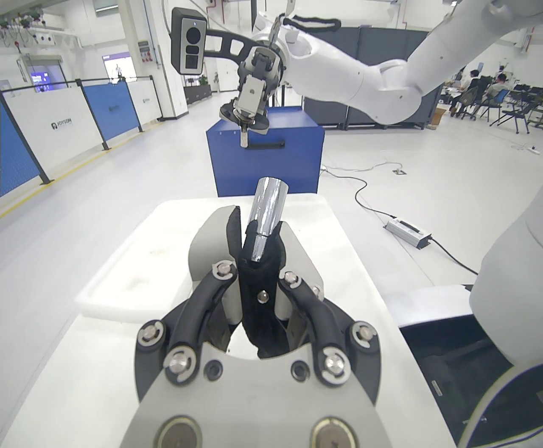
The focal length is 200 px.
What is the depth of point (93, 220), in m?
1.779
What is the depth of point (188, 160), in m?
2.940
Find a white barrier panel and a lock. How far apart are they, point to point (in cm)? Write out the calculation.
White barrier panel: pixel (63, 124), depth ≈ 284.8 cm
Lock: pixel (268, 205), depth ≈ 12.8 cm
Offset in the image plane ≈ 335.6 cm
Depth offset = 284.8 − 12.8 = 272.0 cm
Straight-line distance = √(offset in the image plane² + depth offset²) = √(335.6² + 272.0²) = 432.0 cm
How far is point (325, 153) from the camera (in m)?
2.961
